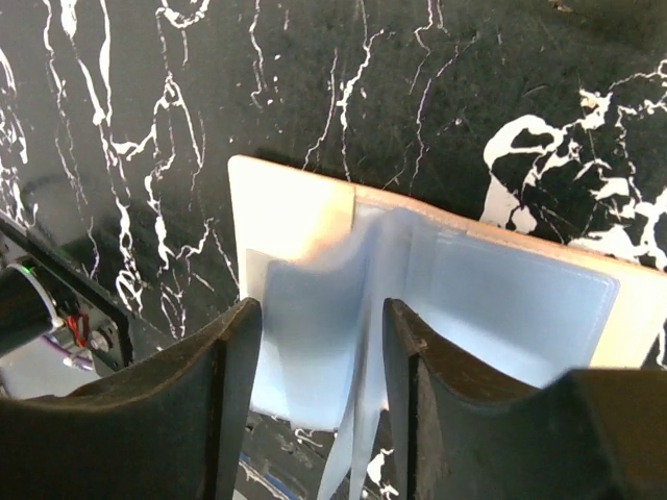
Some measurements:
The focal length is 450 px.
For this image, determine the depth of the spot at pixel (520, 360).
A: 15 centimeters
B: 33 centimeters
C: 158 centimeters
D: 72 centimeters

A

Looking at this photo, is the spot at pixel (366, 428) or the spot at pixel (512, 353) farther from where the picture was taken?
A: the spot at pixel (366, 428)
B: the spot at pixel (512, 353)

A

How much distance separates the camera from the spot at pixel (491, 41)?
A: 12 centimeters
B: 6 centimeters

A

